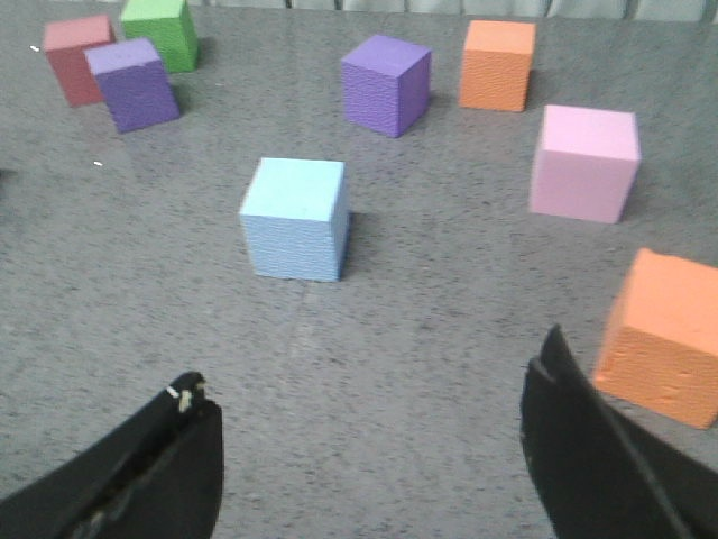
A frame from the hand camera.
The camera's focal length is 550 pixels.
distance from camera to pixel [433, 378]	330 mm
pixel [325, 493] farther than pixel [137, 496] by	207 mm
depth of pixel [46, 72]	622 mm
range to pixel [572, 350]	338 mm
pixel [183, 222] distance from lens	437 mm
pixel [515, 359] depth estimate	336 mm
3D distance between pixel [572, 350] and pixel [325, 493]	169 mm
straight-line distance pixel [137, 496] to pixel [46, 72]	671 mm
